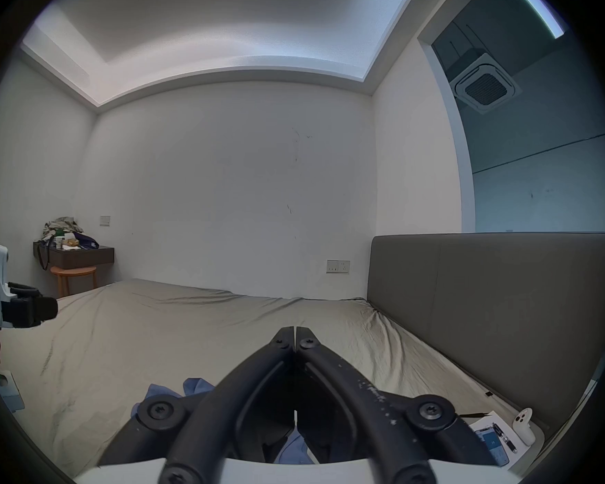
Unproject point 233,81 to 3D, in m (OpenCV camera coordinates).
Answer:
(-0.629, -1.486, 1.335)

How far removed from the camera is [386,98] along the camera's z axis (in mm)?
1216

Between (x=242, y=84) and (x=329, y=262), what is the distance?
5.750 ft

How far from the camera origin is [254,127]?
136.7 centimetres

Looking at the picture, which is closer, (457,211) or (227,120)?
(457,211)

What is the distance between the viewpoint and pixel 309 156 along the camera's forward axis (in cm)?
141.1

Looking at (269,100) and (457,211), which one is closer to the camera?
(457,211)

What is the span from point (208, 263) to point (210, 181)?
619mm

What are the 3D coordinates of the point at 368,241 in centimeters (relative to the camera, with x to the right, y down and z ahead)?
(50.8, -0.2, 145.4)

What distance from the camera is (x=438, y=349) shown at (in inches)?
23.59

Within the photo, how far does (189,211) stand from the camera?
1322mm

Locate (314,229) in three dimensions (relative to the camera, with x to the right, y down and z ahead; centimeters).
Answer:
(8.6, -9.4, 141.7)

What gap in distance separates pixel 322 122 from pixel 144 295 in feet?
6.054

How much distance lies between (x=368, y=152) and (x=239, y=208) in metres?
1.120

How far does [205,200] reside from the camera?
1.336 m

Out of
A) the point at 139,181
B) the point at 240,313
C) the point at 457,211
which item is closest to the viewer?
the point at 457,211

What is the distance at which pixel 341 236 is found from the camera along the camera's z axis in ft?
4.709

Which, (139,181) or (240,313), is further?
(139,181)

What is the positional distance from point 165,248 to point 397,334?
1677mm

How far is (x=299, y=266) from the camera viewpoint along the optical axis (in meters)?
1.408

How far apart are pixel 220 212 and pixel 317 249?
0.761 m

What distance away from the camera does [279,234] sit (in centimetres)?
139.3

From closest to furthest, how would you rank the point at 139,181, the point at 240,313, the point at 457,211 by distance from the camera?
the point at 457,211
the point at 240,313
the point at 139,181
